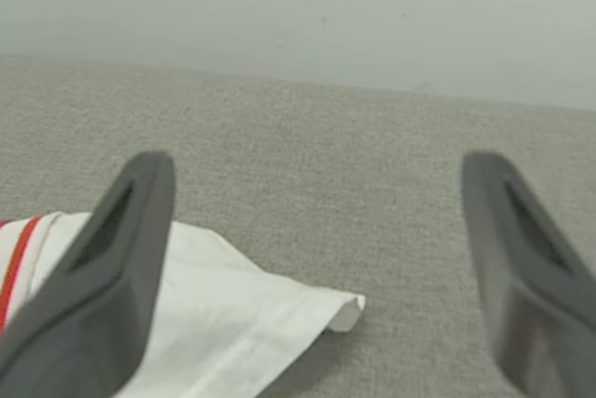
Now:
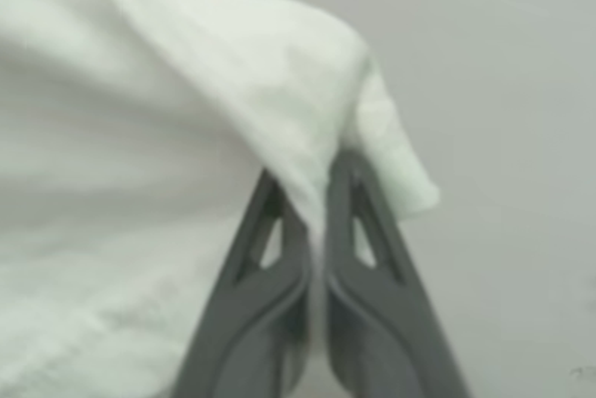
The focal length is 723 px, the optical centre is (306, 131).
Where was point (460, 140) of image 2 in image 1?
out of view
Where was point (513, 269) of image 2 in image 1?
out of view
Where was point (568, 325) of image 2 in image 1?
out of view
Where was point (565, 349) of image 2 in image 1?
out of view
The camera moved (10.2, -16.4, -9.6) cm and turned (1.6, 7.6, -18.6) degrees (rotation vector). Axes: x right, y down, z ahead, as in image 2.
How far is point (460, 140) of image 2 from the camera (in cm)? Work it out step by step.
Match in image 1: out of view, so can't triangulate
Depth by eye ≈ 60.1 cm
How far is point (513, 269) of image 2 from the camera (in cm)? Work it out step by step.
Match in image 1: out of view, so can't triangulate
Depth by eye ≈ 64.0 cm
